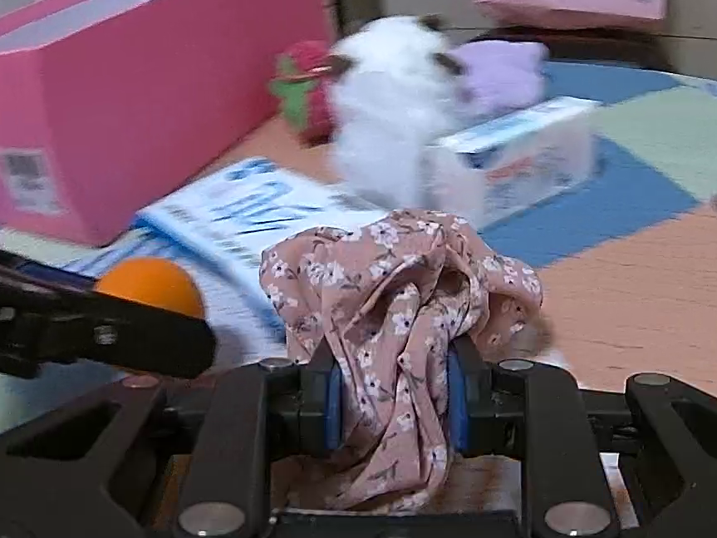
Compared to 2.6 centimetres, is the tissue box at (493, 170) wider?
Yep

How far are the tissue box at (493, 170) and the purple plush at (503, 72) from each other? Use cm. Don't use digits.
Twelve centimetres

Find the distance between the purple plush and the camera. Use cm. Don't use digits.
Thirty-seven centimetres

